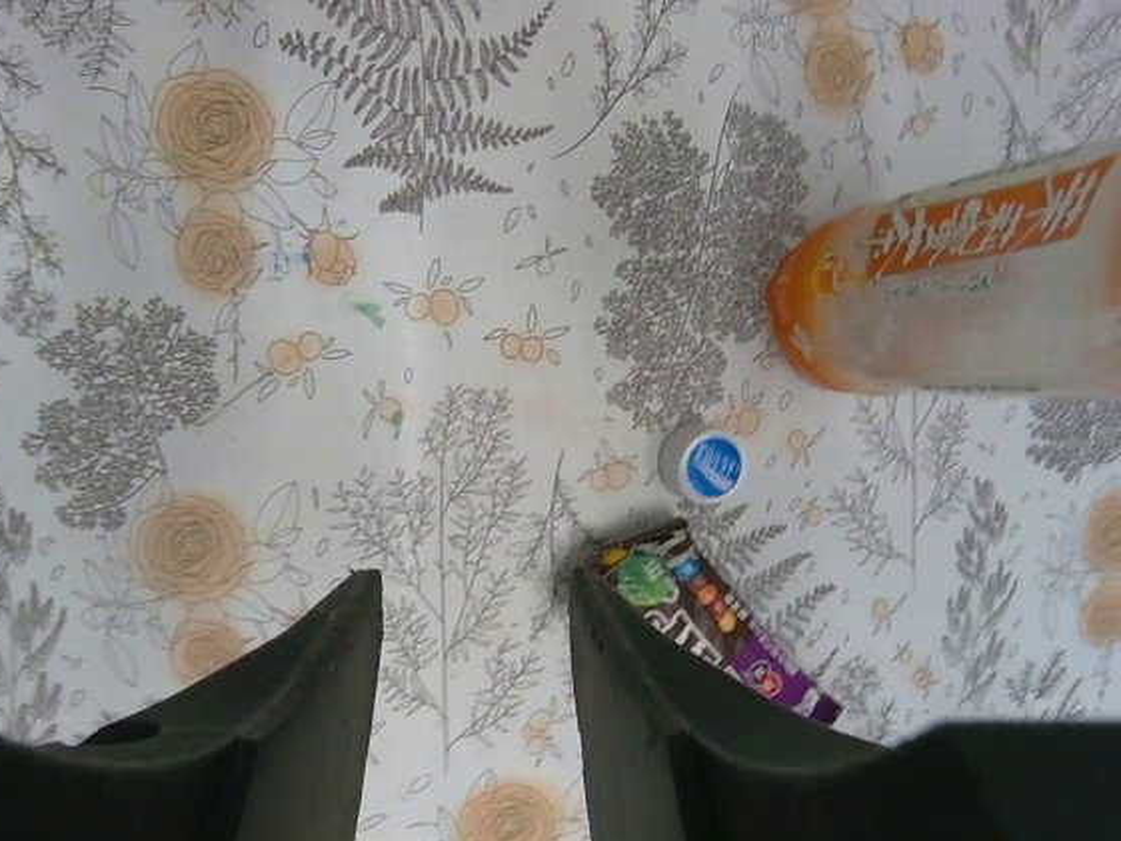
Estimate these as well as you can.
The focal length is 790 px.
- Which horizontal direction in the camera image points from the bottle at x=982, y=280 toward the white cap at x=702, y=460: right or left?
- Left.
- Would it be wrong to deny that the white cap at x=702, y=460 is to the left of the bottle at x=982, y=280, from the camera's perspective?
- Yes.
